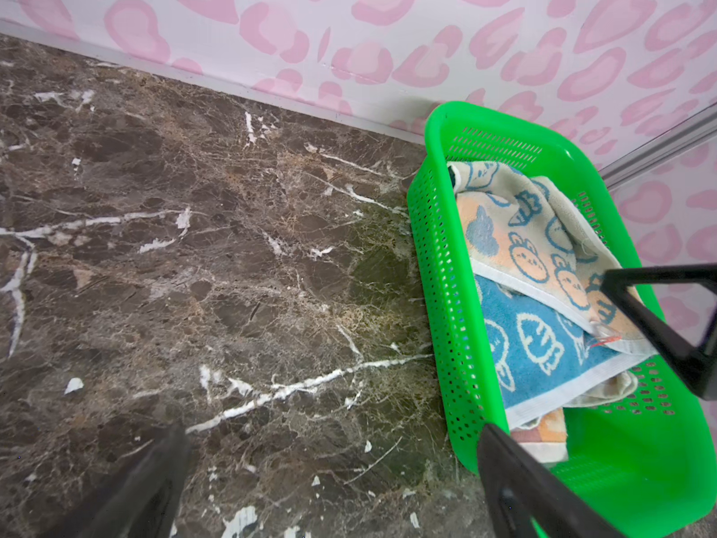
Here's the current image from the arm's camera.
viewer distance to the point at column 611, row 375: 33.8 cm
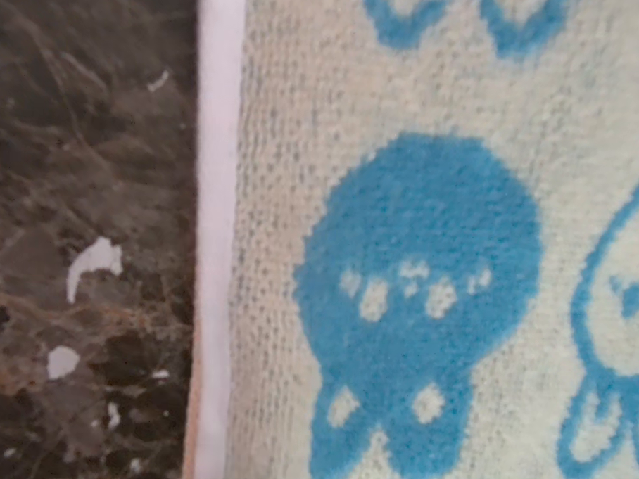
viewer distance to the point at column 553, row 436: 11.2 cm
